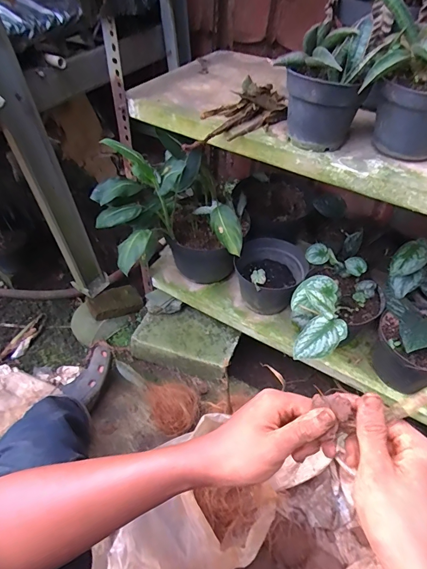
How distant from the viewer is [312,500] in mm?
724

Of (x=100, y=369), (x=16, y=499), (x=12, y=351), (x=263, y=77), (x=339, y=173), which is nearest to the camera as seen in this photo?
(x=16, y=499)

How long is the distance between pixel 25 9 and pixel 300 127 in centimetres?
61.6

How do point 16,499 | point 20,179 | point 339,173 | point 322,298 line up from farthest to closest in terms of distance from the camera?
point 20,179 > point 322,298 > point 339,173 > point 16,499

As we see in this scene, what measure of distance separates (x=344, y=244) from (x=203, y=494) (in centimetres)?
64.7

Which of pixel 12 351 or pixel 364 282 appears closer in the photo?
pixel 364 282

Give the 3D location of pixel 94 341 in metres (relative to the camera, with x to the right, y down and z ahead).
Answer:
(-0.339, 0.161, 1.036)

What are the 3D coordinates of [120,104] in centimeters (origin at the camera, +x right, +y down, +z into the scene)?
(-17.0, -32.9, 66.2)

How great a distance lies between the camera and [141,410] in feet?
2.94

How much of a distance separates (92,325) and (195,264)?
0.40 metres

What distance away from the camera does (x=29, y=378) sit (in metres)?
0.94

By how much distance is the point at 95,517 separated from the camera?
1.092 ft

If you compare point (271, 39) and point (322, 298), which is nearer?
point (322, 298)

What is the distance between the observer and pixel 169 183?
2.077ft

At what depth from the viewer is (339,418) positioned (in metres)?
0.33

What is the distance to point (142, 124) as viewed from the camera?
689 mm

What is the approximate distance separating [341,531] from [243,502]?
0.29 metres

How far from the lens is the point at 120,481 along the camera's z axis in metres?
0.34

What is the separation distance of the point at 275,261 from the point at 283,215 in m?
0.16

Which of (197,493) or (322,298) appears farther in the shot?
(322,298)

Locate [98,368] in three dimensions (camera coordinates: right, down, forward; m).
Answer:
(-0.269, 0.197, 0.852)

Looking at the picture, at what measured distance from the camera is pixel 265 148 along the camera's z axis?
1.854 ft

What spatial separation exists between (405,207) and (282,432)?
0.36 m
